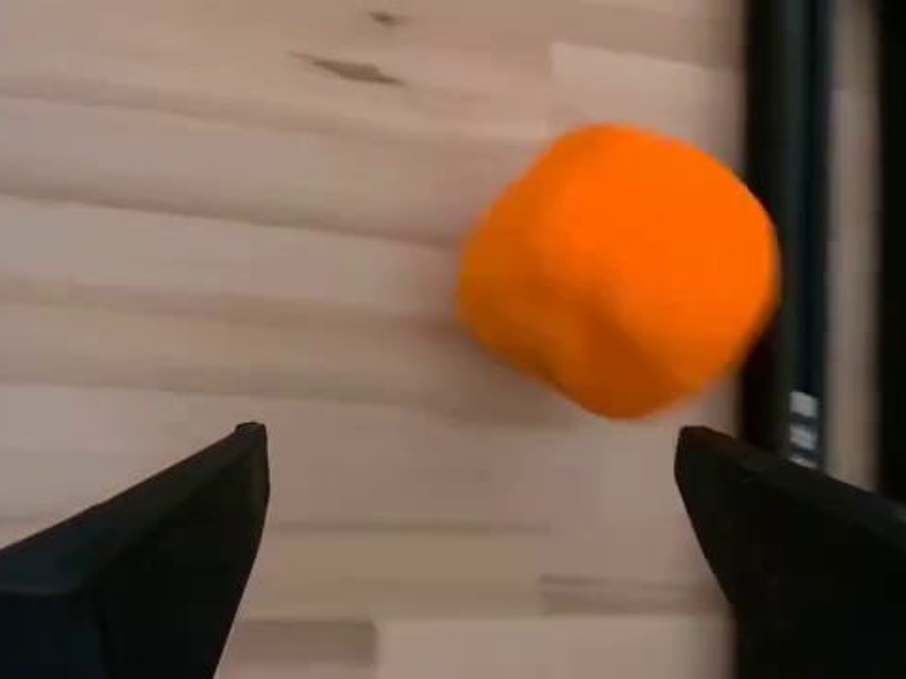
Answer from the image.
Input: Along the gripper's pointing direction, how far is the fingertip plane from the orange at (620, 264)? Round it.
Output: Estimated 4 cm.
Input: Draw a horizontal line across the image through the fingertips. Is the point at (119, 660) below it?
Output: Yes.
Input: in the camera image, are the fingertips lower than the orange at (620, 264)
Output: Yes.
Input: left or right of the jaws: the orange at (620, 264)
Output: Going by the photo, right.
